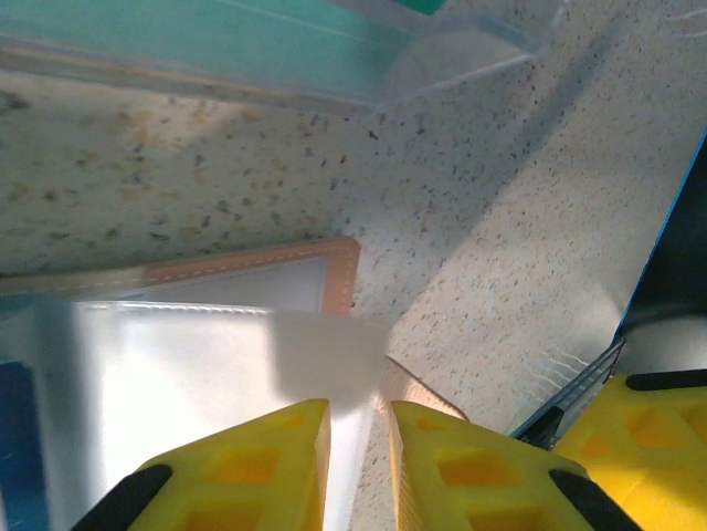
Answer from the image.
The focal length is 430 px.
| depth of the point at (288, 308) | 12.5cm |
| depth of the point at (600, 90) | 21.5cm |
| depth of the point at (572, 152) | 22.2cm |
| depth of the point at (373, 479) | 20.6cm |
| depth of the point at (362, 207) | 12.9cm |
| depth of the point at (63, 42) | 6.7cm |
